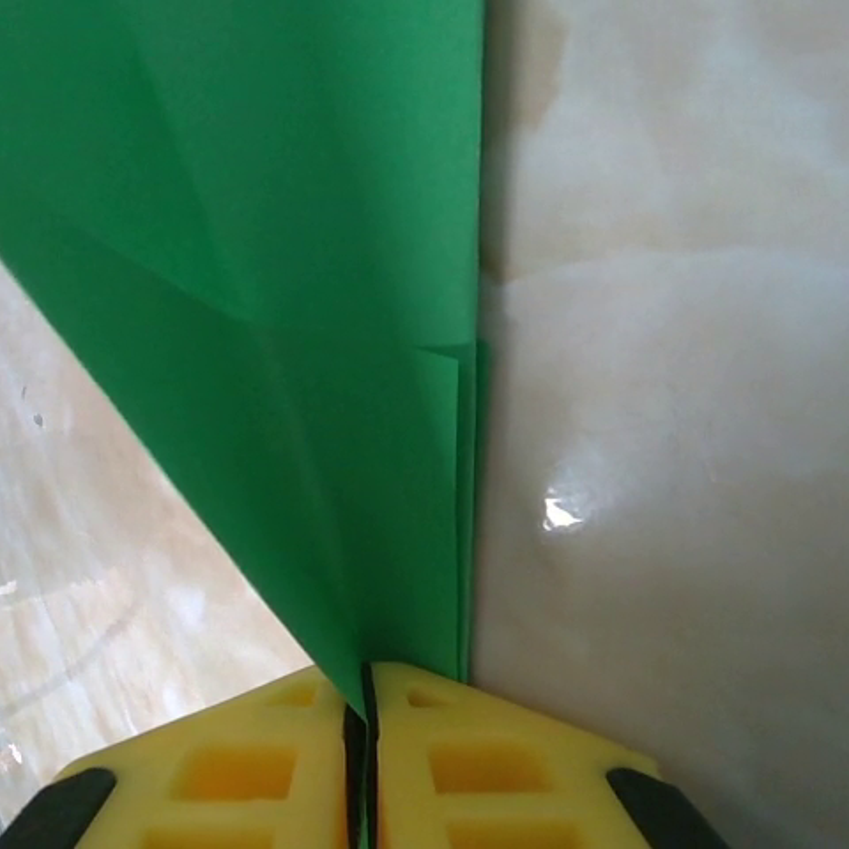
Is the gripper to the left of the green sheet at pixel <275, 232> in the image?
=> Nope
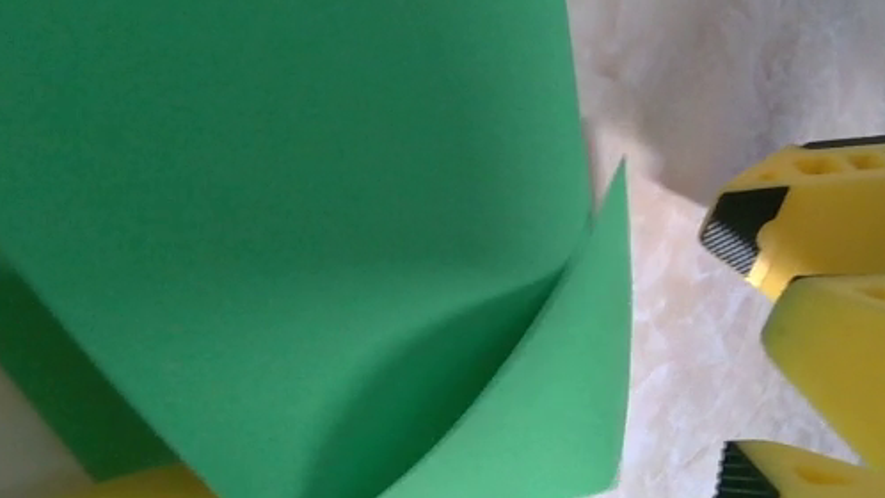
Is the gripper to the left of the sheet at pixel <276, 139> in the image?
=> Nope
